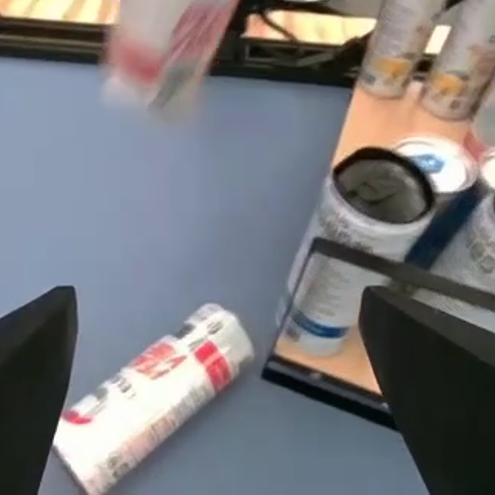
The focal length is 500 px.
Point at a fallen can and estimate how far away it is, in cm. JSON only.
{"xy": [158, 392], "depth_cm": 33.8}
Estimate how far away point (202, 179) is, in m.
0.552
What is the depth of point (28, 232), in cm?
49.3
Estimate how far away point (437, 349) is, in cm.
8.0
